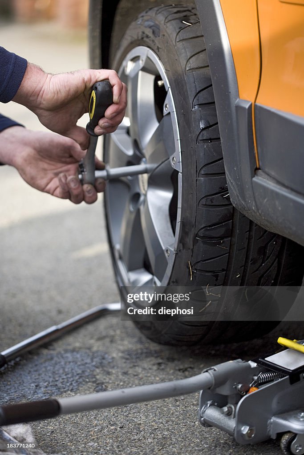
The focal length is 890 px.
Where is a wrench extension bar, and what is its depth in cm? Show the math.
Location: (122, 171)
Edges: (79, 177), (154, 167)
Apparent size = √((154 − 79)² + (177 − 167)²) = 76 px
Real size ≈ 14.1 cm
Distance = focal length × real size ÷ apparent size = 890 × 14.1 ÷ 76 = 165.1 cm
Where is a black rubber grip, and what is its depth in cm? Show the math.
Location: (99, 103)
Edges: (90, 134), (106, 80)
Apparent size = √((106 − 90)² + (134 − 80)²) = 56 px
Real size ≈ 9.1 cm
Distance = focal length × real size ÷ apparent size = 890 × 9.1 ÷ 56 = 144.6 cm
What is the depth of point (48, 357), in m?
1.704
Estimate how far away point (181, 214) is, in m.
1.459
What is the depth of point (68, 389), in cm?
156.5
